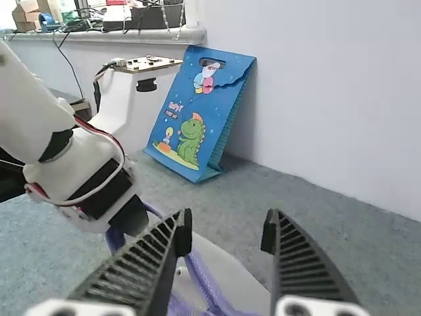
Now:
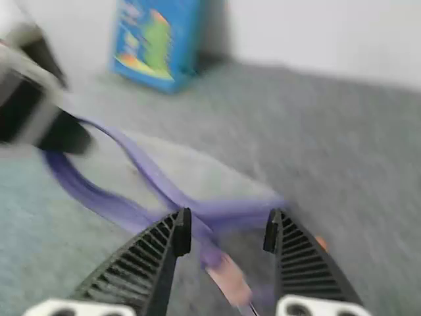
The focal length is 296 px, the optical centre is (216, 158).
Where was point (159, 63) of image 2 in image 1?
[190, 156]
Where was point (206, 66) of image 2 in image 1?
[230, 164]
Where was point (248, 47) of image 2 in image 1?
[269, 155]
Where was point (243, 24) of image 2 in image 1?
[267, 136]
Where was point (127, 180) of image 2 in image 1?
hidden
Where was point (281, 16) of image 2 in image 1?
[300, 136]
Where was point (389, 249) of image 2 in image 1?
out of view
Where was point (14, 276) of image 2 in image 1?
out of view
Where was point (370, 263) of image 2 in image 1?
out of view
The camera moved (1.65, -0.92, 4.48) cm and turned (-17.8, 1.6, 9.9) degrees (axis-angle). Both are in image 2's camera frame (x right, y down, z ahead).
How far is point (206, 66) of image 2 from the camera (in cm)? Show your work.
Same point in image 1: (230, 164)
Lens distortion: small
With the camera's turn undone = (230, 164) rotated by (17.8, -1.6, -9.9) degrees = (215, 68)
Shift in x = 215 - 206 = 9 px, too small to triangulate
Depth ~ 58.3 cm
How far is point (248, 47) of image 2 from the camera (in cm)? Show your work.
Same point in image 1: (269, 155)
Lens distortion: small
With the camera's turn undone = (269, 155) rotated by (17.8, -1.6, -9.9) degrees = (254, 51)
Shift in x = 254 - 248 = 6 px, too small to triangulate
Depth ~ 55.7 cm
